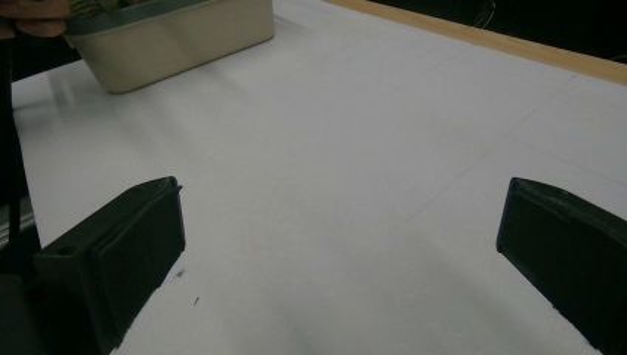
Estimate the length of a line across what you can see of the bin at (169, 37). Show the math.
Actual size ≈ 21.1 cm
Opposite edges: (70, 46), (250, 46)
Apparent size = 250 − 70 = 180 px
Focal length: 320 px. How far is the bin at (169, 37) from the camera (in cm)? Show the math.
Depth = focal length × actual size / apparent size = 320 × 21.1 / 180 = 37.5 cm
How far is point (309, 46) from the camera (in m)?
0.446
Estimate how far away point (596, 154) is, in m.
0.255
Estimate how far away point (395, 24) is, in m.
0.481
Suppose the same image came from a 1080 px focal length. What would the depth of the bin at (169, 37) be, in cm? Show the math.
Depth = focal length × actual size / apparent size = 1080 × 21.1 / 180 = 126.6 cm
